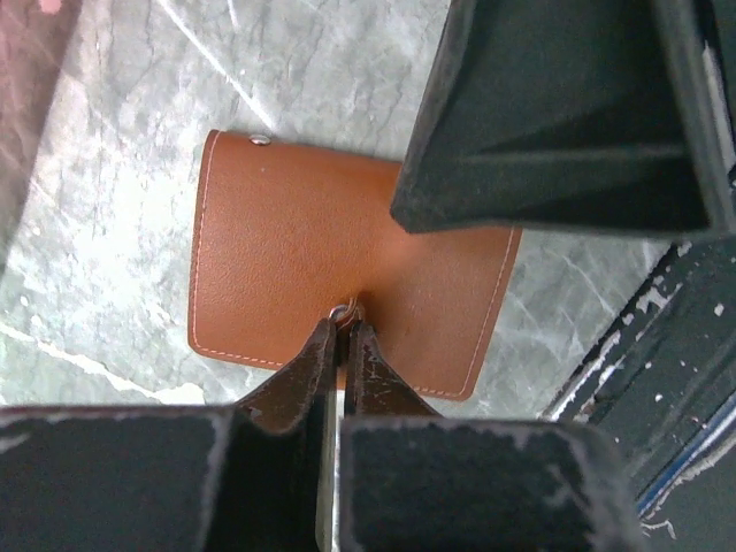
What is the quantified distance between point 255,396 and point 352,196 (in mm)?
80

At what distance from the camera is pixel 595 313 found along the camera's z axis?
17.1cm

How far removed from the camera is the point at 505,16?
7.3cm

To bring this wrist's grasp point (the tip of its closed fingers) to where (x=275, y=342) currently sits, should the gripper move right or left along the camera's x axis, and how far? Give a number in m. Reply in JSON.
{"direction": "left", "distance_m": 0.033}

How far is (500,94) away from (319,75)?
0.080 m

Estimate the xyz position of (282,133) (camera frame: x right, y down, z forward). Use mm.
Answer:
(-29, -49, 152)

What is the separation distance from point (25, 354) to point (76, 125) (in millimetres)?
93

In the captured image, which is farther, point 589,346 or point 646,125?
point 589,346

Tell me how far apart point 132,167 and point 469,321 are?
128 millimetres

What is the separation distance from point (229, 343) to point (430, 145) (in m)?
0.101

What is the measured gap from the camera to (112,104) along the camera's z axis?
149 millimetres

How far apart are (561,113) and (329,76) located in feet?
0.285

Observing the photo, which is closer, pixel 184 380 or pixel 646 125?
pixel 646 125

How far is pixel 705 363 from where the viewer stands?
0.579 feet

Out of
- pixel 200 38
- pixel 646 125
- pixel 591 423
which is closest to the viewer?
pixel 646 125

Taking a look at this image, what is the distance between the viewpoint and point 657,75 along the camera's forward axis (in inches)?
2.83

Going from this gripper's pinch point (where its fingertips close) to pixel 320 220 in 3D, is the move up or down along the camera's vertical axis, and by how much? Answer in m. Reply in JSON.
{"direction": "up", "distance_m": 0.038}

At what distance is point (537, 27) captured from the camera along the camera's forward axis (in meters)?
0.073

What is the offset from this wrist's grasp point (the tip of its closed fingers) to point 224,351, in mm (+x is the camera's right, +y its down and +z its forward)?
(-52, 7, 11)

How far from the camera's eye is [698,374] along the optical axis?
178 mm

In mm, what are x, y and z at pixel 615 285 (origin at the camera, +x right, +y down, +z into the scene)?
(93, 3, 168)

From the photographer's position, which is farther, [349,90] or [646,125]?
[349,90]

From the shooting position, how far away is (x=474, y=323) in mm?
157

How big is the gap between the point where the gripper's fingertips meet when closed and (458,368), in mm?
36

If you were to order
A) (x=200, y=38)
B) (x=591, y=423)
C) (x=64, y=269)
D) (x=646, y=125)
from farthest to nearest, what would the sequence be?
(x=591, y=423)
(x=64, y=269)
(x=200, y=38)
(x=646, y=125)

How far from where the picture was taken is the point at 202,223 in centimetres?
14.8

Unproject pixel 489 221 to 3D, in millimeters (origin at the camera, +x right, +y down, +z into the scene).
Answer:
(32, -15, 116)
